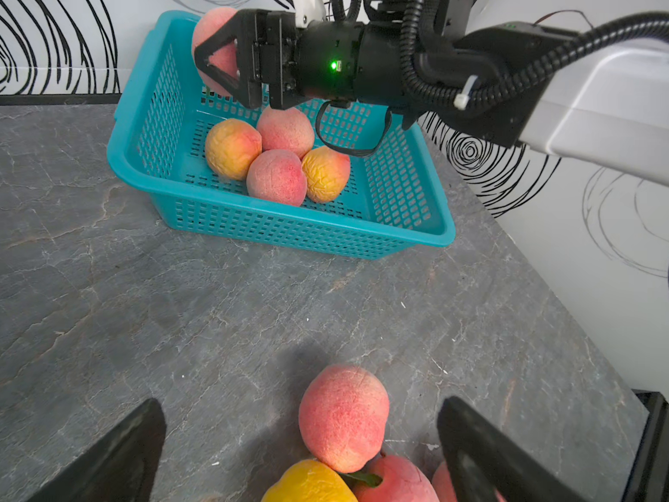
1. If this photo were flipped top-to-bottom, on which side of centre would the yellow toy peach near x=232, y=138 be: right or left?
Left
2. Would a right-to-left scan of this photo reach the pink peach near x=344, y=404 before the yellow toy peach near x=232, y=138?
Yes
